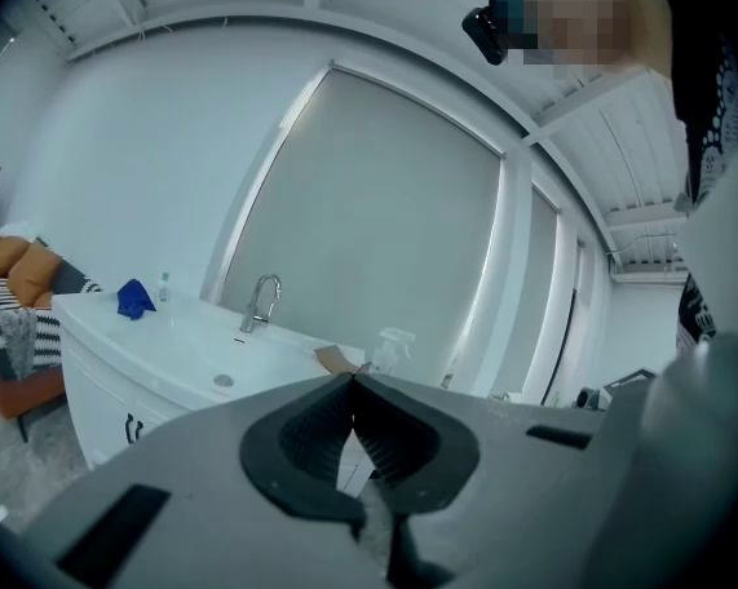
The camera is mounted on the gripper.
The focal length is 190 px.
Say the depth of the surface at 252,217.
[A] 12 feet
[B] 26 feet
[C] 6 feet
[D] 3 feet

[D]

The surface at 312,304 is how far from the camera?
[A] 7 feet
[B] 3 feet

[B]

Would you say the surface at 353,184 is behind the surface at 485,319, depth-wise, from the camera's view?
[A] No
[B] Yes

[A]

Range to the surface at 507,252 (feet)?

4 feet

